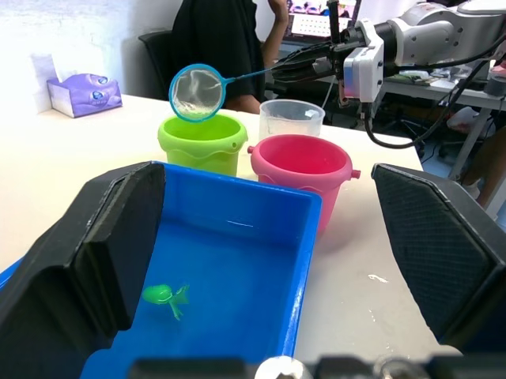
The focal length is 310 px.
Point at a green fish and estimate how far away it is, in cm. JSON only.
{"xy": [159, 295], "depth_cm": 23.7}
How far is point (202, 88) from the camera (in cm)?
37.6
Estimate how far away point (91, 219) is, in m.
0.061
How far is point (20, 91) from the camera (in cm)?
62.9
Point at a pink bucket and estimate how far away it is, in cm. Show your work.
Position in the image: (301, 162)
Edges: (268, 137), (337, 196)
Apparent size = sqrt((337 - 268)^2 + (196 - 137)^2) = 91 px
Real size ≈ 10.8 cm
Distance from the camera = focal length * real size / apparent size = 310 * 10.8 / 91 = 36.8 cm
